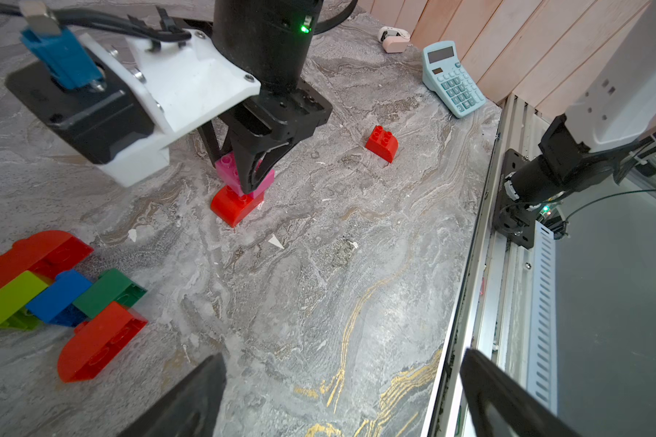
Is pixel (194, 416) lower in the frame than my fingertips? Yes.
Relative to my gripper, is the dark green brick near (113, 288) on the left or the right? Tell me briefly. Left for the dark green brick near (113, 288).
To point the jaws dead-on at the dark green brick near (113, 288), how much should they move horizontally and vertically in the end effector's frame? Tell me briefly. It's 173 mm to the left and 37 mm down.
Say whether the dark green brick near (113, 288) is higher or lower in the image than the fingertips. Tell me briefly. The dark green brick near (113, 288) is higher in the image.
